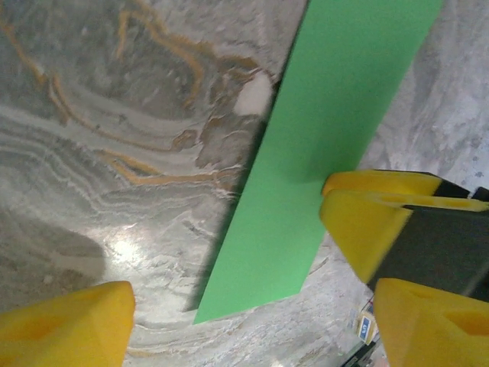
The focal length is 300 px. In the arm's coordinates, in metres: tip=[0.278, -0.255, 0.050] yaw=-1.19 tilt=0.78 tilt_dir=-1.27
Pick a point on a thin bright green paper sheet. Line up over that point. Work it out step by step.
Thin bright green paper sheet: pixel (355, 47)
Spot straight below the gripper: (185, 242)
Error right in the picture ≈ 0.103 m
Error up in the picture ≈ 0.063 m
Picture right, in the arm's axes = (cos(yaw), sin(yaw)) = (cos(-1.19), sin(-1.19)) = (0.372, -0.928)
Picture up, in the arm's axes = (-sin(yaw), cos(yaw)) = (0.928, 0.372)
Move = error right × picture right + error up × picture up = 0.103 × (0.372, -0.928) + 0.063 × (0.928, 0.372) = (0.097, -0.072) m
New position = tip + move = (0.278, -0.255) + (0.097, -0.072) = (0.375, -0.327) m
Length of the move = √(0.097² + (-0.072)²) = 0.121 m
Already lined up (within 0.02 m)? 0.121 ≥ 0.02, so no
